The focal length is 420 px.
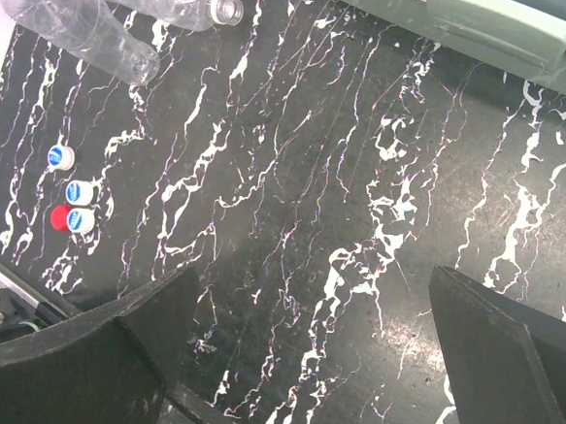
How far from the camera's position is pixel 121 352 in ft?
0.314

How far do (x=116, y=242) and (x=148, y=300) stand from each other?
0.446 metres

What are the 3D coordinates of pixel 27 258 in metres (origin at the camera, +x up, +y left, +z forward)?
(-0.063, 0.341, 0.590)

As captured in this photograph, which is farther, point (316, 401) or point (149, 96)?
point (149, 96)

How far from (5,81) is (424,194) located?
1.990ft

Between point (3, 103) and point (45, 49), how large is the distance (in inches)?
4.09

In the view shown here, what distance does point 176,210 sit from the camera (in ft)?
1.603

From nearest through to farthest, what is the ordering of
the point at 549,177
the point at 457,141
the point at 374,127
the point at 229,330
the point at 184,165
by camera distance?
the point at 549,177, the point at 457,141, the point at 374,127, the point at 229,330, the point at 184,165

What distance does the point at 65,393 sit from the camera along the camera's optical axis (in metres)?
0.075

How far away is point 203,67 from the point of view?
1.591ft

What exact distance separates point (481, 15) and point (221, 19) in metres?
0.280

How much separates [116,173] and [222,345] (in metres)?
0.247

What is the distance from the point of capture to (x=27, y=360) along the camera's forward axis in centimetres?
7.1

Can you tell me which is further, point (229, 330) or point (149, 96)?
point (149, 96)

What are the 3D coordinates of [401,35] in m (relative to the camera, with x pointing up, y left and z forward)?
(0.166, -0.112, 0.390)

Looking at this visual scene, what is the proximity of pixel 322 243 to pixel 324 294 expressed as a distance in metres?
0.050

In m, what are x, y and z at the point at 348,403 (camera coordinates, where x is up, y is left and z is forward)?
(-0.181, -0.062, 0.389)

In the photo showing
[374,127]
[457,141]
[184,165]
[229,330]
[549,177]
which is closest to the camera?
[549,177]

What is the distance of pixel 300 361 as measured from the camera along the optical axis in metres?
0.412

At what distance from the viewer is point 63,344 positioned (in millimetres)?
81

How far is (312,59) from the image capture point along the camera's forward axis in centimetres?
42.8

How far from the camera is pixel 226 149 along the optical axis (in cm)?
46.5

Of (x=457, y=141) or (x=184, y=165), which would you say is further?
(x=184, y=165)
